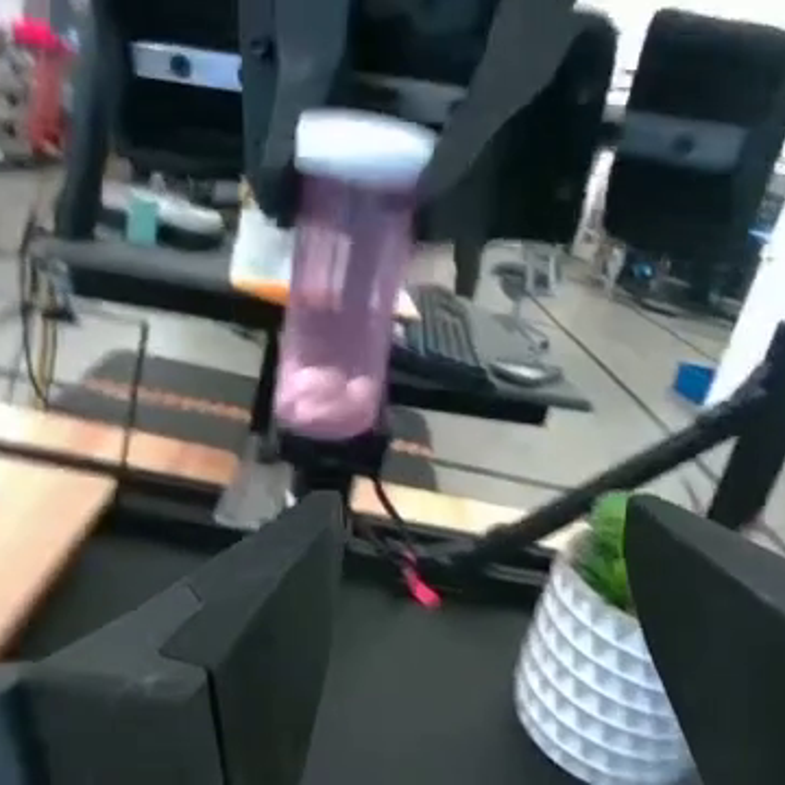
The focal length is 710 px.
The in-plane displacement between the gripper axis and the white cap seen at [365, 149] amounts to 0.021 m left and 0.054 m up.
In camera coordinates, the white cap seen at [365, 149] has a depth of 0.127 m.
